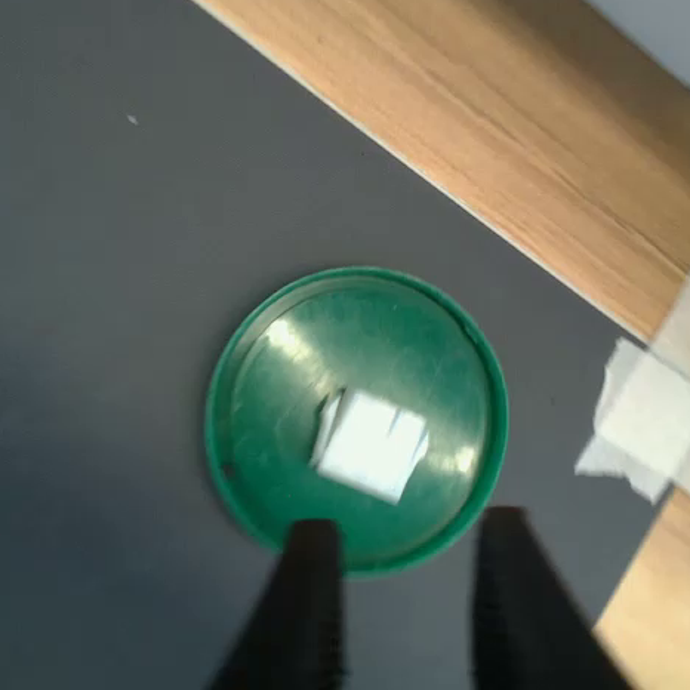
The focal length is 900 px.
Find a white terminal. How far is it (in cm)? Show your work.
Pixel: (370, 446)
Opposite edges: (327, 427), (416, 464)
Size in pixels = √((416 - 327)² + (464 - 427)²) = 96 px
Actual size ≈ 2.8 cm
Depth = focal length · actual size / size in pixels = 900 · 2.8 / 96 = 26.2 cm
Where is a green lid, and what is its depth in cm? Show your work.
Pixel: (277, 364)
Opposite edges: (214, 367), (501, 467)
Size in pixels = √((501 - 214)² + (467 - 367)²) = 304 px
Actual size ≈ 9.0 cm
Depth = focal length · actual size / size in pixels = 900 · 9.0 / 304 = 26.6 cm
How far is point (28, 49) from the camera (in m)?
0.229
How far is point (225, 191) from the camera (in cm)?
24.5
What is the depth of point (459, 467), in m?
0.266
